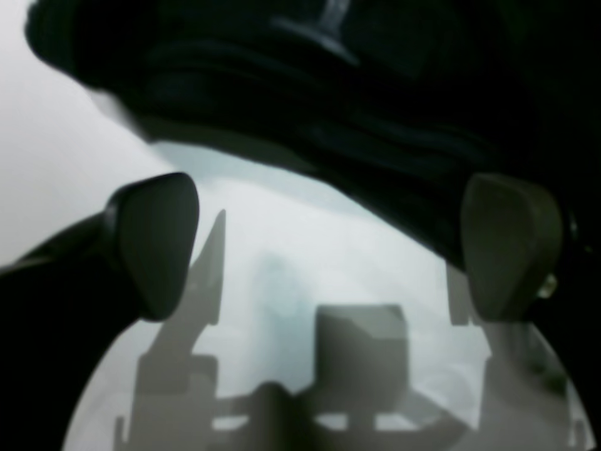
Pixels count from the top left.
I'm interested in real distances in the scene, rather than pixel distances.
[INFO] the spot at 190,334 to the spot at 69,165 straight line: 8 cm
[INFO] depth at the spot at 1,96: 15 cm
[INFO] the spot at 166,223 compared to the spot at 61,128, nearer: The spot at 166,223
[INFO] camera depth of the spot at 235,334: 13 cm
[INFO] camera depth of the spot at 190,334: 13 cm
